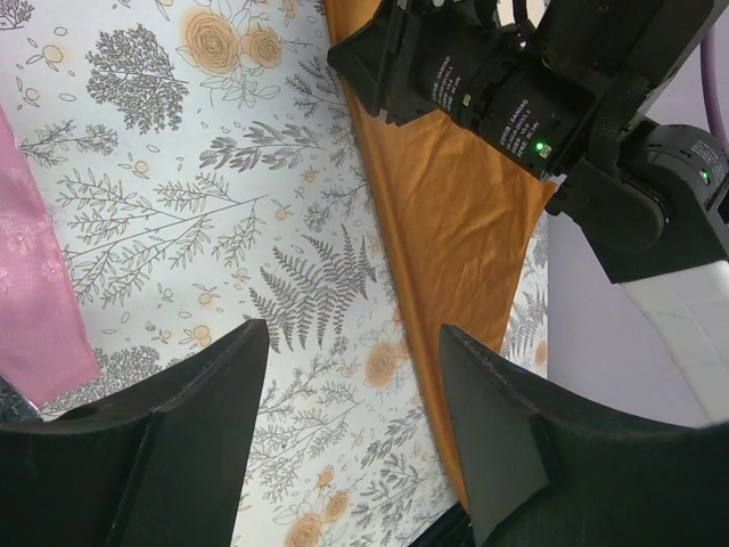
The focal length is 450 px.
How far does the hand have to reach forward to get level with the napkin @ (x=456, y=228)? approximately 28.7cm
